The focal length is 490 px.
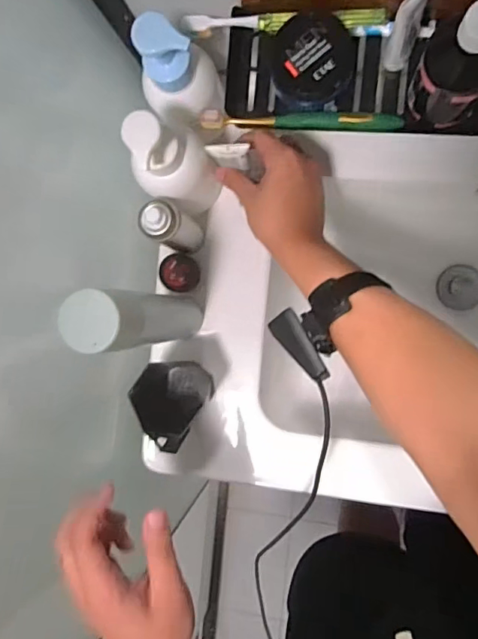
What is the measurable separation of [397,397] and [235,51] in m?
0.35

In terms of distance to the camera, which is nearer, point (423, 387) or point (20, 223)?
point (423, 387)

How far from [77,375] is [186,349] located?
13.5cm

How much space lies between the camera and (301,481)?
0.58 metres

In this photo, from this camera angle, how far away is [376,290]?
15.99 inches

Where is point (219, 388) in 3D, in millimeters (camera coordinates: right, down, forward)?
(-24, 87, 616)

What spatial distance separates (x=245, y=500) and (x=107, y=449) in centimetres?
90.7

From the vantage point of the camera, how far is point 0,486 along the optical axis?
51.6 centimetres

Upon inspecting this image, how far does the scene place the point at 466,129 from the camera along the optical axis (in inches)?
17.46

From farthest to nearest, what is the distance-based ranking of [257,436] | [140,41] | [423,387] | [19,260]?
[257,436]
[19,260]
[140,41]
[423,387]

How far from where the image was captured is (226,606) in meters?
1.47

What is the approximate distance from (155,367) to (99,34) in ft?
1.22

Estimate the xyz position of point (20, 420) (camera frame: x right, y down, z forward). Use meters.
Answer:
(-0.238, 0.110, 0.536)

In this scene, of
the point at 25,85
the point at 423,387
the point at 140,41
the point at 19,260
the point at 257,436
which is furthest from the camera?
the point at 257,436

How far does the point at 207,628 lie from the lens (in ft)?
4.66

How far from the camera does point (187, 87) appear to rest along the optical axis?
497mm

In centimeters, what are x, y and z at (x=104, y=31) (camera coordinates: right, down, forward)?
(-13.9, -29.6, 51.1)

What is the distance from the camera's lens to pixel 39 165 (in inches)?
20.51

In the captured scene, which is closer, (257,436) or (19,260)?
(19,260)

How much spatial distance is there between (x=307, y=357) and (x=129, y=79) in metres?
0.37

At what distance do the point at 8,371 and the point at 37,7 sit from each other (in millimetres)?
354

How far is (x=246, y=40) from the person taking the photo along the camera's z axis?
1.537 ft

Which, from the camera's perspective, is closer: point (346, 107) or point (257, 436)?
point (346, 107)
